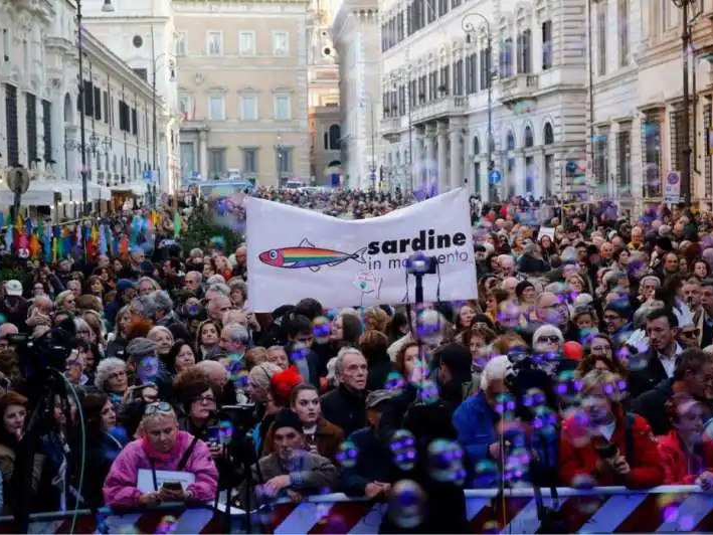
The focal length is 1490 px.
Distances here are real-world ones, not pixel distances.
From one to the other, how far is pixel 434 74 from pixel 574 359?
66144 millimetres

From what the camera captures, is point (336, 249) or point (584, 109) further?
point (584, 109)

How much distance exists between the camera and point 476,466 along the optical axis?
789 centimetres

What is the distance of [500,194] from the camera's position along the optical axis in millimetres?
62250

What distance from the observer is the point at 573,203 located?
39.6 metres

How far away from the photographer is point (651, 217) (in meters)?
30.1

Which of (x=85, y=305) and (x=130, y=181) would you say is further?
(x=130, y=181)

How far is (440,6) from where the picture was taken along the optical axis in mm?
71959

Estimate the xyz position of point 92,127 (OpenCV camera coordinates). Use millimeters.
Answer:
(-10824, -5741, 60915)

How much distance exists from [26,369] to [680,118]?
31446 millimetres

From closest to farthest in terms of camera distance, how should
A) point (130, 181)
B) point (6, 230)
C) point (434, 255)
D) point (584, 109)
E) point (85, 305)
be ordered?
1. point (434, 255)
2. point (85, 305)
3. point (6, 230)
4. point (584, 109)
5. point (130, 181)

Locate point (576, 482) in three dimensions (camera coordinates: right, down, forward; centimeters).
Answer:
(109, 106, 739)

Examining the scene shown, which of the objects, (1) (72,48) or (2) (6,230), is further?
(1) (72,48)

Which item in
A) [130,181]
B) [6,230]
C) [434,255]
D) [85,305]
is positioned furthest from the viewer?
[130,181]

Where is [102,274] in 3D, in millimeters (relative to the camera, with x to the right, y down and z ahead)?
(-3360, 86, 19655)

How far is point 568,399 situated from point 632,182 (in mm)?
35782

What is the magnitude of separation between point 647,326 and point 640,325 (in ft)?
3.00

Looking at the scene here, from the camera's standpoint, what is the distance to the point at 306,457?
25.0 feet

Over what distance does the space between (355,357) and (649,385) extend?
218cm

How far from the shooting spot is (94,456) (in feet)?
27.0

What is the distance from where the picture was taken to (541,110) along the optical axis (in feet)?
181

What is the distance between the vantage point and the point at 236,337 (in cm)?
1150

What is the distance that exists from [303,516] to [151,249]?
21.1m
